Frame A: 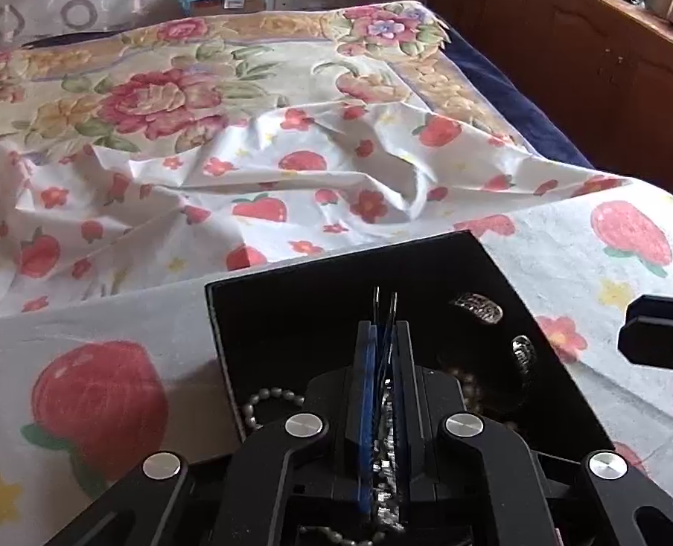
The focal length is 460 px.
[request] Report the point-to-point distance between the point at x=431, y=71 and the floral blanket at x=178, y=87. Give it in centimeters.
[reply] Around 60.1 centimetres.
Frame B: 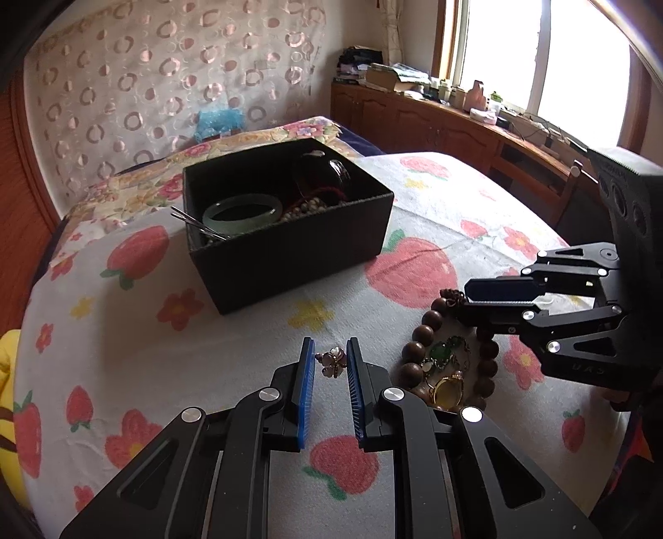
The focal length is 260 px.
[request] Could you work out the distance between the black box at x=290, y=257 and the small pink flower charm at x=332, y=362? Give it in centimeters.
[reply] Somewhere around 6.4 centimetres.
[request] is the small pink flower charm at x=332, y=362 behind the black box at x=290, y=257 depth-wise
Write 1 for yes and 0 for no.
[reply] 0
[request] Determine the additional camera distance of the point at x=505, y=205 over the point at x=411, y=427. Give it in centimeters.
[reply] The gap is 22.1 centimetres.
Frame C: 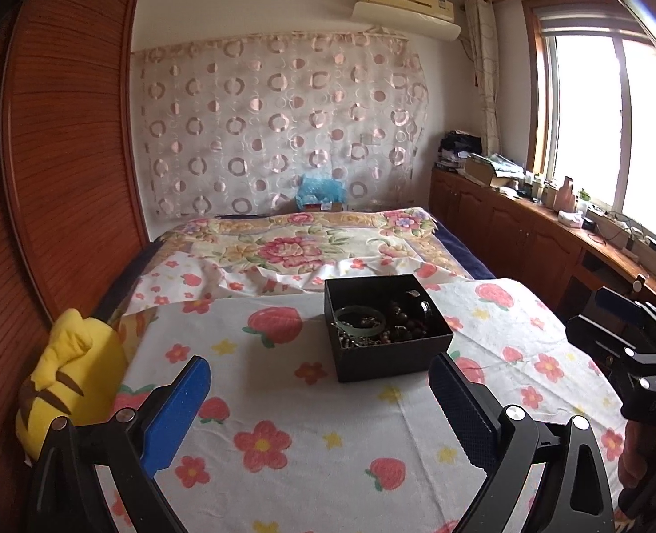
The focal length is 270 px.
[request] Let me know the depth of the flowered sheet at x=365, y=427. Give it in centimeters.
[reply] Roughly 23.2 centimetres.
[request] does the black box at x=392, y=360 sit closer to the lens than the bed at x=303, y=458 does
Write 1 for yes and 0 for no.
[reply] 0
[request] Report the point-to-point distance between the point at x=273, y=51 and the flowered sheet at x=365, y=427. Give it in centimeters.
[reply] About 220.6 centimetres, straight-line.
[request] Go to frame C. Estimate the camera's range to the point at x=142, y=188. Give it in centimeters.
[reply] 178.8 centimetres, roughly.
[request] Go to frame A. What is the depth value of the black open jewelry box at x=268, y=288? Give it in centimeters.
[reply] Maybe 19.1 centimetres.
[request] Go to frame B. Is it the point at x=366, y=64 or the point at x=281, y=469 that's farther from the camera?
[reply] It's the point at x=366, y=64.
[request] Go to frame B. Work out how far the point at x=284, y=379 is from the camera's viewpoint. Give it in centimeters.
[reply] 9.0 centimetres.
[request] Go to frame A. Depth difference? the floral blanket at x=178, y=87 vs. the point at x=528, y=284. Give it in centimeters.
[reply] Close to 62.6 centimetres.
